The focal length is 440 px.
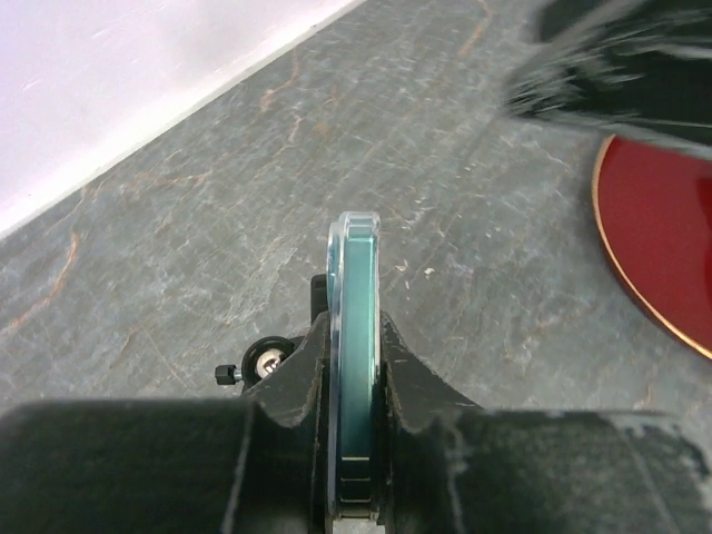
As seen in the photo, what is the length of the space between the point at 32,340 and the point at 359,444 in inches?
18.50

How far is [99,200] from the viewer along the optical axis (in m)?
0.493

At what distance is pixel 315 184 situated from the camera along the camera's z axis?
453mm

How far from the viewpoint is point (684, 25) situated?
10.9cm

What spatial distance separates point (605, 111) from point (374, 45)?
46.5 centimetres

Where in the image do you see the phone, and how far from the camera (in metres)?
[356,278], 0.102 metres

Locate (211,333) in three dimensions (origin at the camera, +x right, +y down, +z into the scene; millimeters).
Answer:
(-138, 60, 400)

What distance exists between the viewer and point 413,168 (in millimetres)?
442

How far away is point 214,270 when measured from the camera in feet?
1.405

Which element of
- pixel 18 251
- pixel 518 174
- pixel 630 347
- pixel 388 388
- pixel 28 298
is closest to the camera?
pixel 388 388

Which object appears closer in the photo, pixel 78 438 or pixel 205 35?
pixel 78 438

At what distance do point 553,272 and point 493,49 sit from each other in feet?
0.921

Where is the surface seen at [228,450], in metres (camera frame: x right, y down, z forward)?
(-0.012, 0.017, 0.040)

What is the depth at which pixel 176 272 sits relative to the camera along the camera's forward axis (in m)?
0.435

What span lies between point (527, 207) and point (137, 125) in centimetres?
46.0

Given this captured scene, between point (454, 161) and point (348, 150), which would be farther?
point (348, 150)

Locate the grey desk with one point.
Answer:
(167, 223)

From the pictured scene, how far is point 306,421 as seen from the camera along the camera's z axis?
2.74 inches

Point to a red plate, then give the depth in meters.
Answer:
[668,245], 0.361 meters

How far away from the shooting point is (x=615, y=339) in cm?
34.1
